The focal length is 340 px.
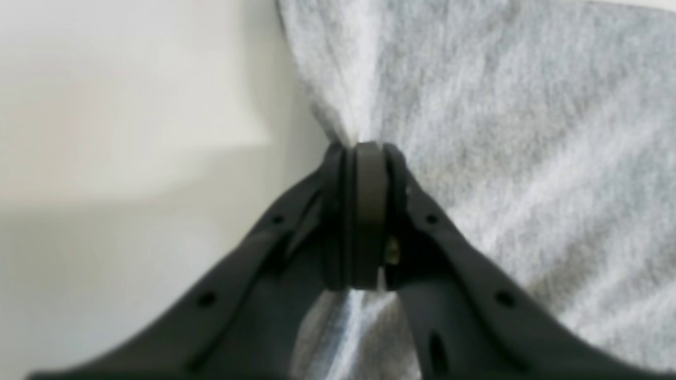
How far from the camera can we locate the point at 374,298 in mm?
113

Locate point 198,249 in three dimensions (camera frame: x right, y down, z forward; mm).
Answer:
(-48, 20, 122)

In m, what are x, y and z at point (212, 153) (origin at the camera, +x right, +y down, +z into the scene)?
(-0.045, -0.013, 0.126)

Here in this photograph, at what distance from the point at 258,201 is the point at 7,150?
90 millimetres

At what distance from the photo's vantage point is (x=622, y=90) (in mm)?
136

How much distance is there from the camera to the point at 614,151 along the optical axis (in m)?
0.133

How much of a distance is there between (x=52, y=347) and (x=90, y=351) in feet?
0.040

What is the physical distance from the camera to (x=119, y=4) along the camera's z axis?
135 mm

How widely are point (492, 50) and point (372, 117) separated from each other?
2.30 inches

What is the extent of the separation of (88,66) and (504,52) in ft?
0.525

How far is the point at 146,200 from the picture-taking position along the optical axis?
4.88 inches

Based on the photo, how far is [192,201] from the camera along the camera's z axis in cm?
12.4

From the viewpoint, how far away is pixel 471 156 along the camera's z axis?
0.427 feet

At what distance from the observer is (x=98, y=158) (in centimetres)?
12.6

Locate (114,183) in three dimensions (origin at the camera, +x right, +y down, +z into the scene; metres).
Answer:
(-0.078, -0.002, 0.125)

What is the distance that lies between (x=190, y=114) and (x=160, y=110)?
0.035ft

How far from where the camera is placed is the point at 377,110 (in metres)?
0.128

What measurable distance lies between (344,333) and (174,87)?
10.6cm
